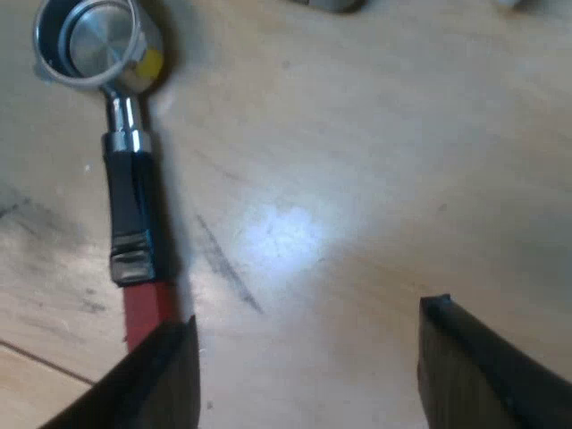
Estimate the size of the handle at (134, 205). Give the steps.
Actual size ≈ 7.0 cm
Edges: (132, 152), (139, 283)
Apparent size = √((139 − 132)² + (283 − 152)²) = 131 px
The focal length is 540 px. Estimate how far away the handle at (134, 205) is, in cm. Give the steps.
Distance from the camera = focal length × actual size ÷ apparent size = 540 × 7.0 ÷ 131 = 28.9 cm
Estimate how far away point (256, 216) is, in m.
0.306
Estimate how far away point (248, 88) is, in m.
0.306
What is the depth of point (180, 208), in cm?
31.2
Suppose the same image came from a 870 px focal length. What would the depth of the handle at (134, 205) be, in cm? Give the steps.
Distance from the camera = focal length × actual size ÷ apparent size = 870 × 7.0 ÷ 131 = 46.5 cm
